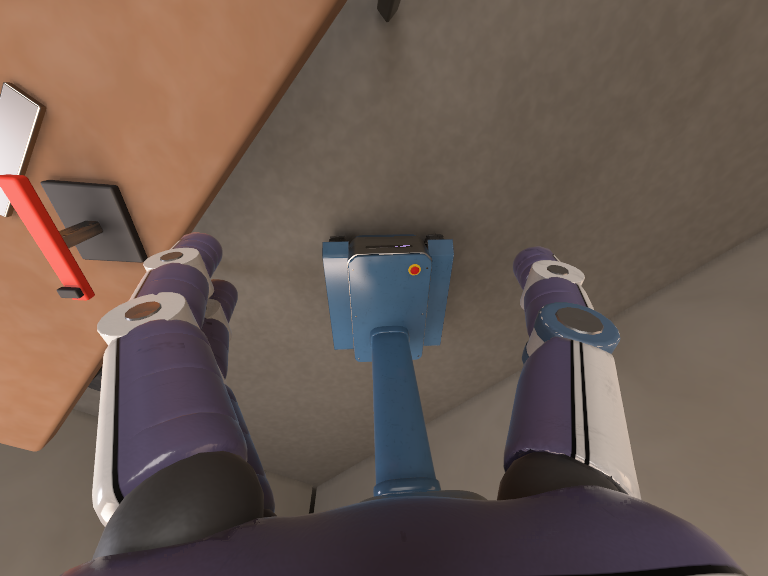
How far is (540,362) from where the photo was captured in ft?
0.228

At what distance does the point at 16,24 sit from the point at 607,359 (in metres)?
0.501

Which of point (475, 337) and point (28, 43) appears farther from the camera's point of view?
point (475, 337)

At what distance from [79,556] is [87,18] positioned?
2.442m

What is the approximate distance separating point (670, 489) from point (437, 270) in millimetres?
1274

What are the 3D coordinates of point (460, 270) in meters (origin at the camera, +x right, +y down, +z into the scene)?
(0.383, -0.088, 1.358)

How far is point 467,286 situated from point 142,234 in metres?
1.298

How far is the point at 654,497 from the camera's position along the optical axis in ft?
3.612

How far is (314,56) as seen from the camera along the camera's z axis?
87.9cm

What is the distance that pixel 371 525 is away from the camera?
0.103ft

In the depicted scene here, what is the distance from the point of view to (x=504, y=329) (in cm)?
160.0

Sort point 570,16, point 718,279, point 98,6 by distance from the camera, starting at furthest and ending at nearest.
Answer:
1. point 718,279
2. point 570,16
3. point 98,6

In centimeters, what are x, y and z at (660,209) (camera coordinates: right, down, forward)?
(126.7, -36.0, 124.5)

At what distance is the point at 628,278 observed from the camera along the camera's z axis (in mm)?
1450

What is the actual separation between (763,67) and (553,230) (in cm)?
82.3

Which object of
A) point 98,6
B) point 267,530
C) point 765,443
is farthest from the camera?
point 765,443

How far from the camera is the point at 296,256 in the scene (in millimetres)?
1262

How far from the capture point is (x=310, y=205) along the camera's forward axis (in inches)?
44.81

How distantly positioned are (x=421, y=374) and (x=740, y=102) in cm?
183.9

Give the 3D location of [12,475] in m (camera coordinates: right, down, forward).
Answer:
(-1.971, 0.995, 1.440)

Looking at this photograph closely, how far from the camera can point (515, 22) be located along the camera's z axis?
864mm

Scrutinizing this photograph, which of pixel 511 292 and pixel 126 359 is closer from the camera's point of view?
pixel 126 359
